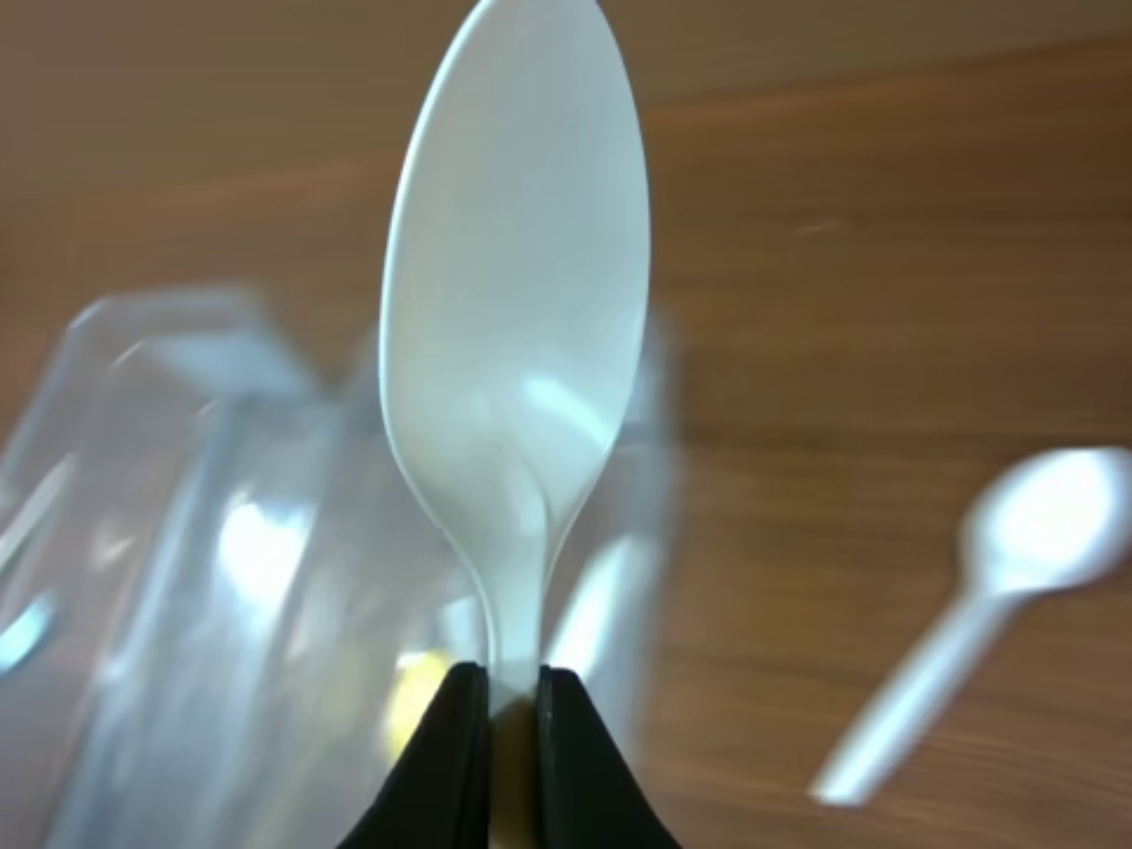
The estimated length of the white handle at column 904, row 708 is 10 centimeters.
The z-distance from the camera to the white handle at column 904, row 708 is 29 centimeters.
